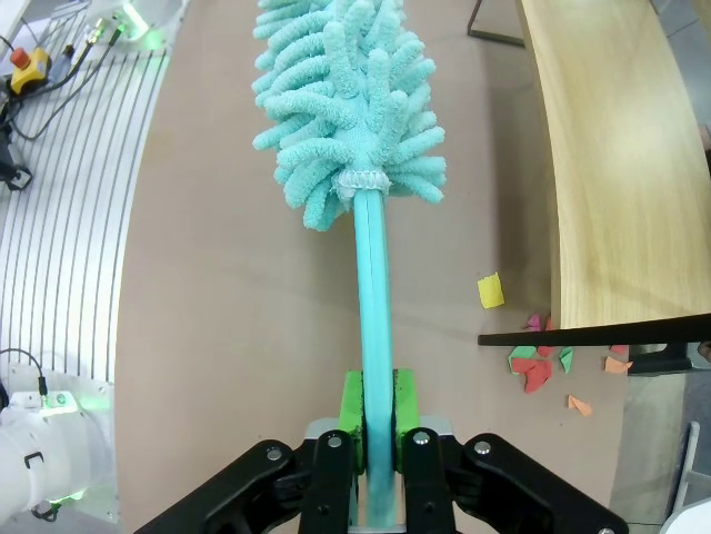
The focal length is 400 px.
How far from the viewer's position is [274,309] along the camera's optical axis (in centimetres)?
40.0

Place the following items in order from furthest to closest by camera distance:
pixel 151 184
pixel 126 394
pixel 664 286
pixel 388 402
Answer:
pixel 151 184
pixel 126 394
pixel 664 286
pixel 388 402

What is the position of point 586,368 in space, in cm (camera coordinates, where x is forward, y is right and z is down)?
(39.6, 26.5, 10.6)

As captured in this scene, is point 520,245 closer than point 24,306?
Yes

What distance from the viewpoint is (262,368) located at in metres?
0.392

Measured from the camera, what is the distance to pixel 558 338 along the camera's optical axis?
235mm

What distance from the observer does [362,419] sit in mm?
123

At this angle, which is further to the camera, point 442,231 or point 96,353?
point 96,353

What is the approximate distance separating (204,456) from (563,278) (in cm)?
38.0

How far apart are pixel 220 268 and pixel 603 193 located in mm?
365

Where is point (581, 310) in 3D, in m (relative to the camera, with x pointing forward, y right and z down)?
(0.242, 0.155, 0.024)

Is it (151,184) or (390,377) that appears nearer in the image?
(390,377)

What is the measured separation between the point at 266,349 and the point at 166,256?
0.498 feet

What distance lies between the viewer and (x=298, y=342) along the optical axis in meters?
0.396

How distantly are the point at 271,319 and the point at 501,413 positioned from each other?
0.856 feet

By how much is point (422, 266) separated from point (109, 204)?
0.498 meters

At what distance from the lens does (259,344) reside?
0.395 metres

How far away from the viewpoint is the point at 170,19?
0.592 meters

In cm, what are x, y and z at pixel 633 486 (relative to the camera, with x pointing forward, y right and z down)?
(113.6, 109.8, 82.6)

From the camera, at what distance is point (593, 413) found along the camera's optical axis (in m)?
0.388

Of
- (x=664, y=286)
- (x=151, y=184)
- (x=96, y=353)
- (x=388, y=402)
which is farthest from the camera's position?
(x=96, y=353)

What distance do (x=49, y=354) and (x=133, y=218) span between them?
333 millimetres

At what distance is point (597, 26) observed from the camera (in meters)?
0.282
